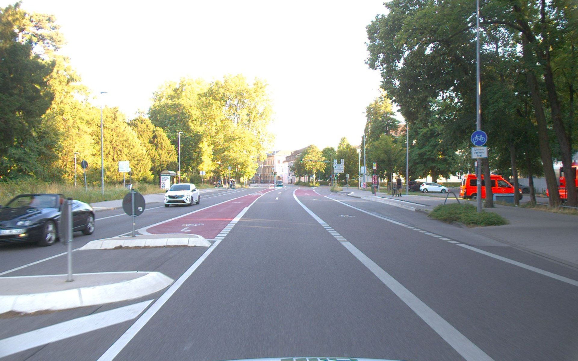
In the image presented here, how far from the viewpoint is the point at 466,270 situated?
28.7ft

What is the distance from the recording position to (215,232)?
47.9 feet

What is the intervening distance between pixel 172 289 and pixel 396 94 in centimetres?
2065

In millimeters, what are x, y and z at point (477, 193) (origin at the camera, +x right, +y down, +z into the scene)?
(15152, 1223, 40011)

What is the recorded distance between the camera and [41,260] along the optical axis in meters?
10.0

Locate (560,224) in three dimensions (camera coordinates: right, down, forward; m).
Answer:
(9.05, 1.53, 16.52)

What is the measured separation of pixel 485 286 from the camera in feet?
24.1

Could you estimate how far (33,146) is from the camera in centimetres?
4866

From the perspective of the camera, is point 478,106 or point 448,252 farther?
point 478,106

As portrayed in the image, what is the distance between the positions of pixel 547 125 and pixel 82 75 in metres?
54.2

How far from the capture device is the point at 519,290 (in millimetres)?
7093

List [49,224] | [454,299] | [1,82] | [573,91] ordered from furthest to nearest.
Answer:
[573,91] > [1,82] > [49,224] > [454,299]

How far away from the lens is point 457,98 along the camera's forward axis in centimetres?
3140

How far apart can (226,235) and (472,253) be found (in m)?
6.63

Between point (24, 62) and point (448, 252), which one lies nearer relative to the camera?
point (448, 252)

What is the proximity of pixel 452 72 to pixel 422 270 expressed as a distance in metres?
18.5

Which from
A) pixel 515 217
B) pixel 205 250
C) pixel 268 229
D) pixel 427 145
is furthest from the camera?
pixel 427 145

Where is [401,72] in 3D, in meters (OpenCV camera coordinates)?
(5.61, -5.19, 25.28)

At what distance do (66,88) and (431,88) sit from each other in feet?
173

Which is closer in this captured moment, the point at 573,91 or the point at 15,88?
the point at 15,88

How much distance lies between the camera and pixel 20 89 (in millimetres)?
18592

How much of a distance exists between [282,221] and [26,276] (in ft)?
37.2

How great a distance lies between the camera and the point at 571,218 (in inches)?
731
